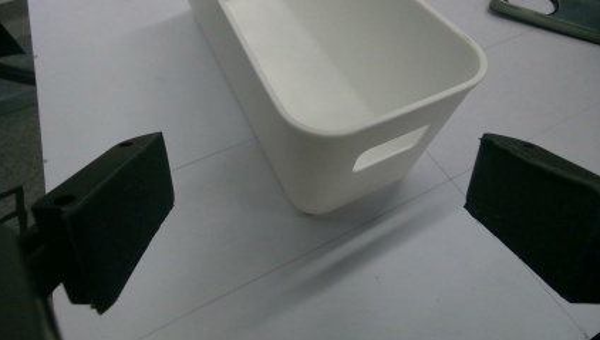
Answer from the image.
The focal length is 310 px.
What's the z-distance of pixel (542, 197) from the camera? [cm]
About 7.0 centimetres from the camera.
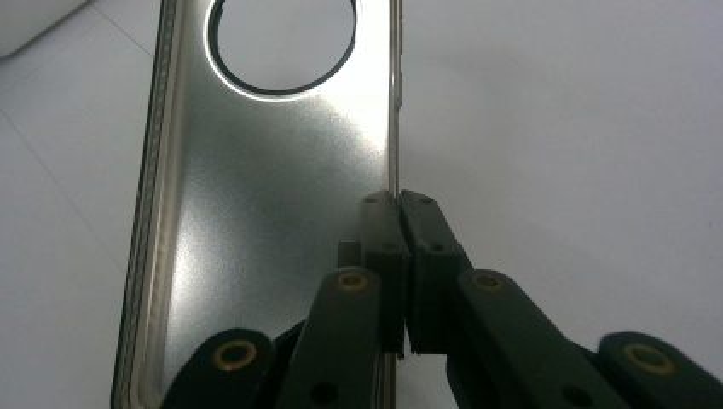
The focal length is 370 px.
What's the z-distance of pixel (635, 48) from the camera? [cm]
About 19.4 centimetres from the camera.
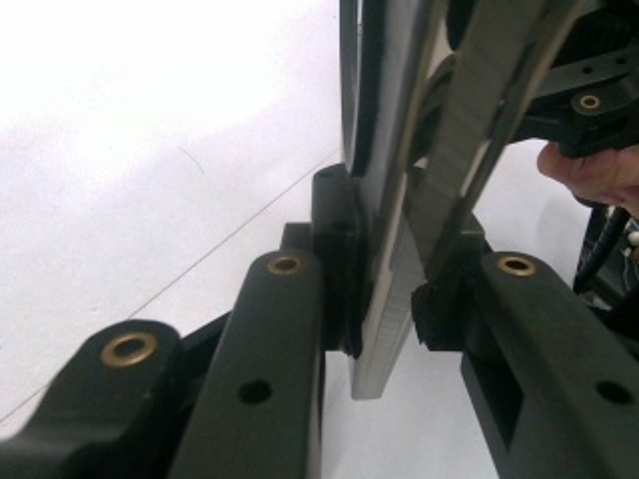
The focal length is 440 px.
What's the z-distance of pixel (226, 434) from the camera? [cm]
About 4.8 centimetres from the camera.
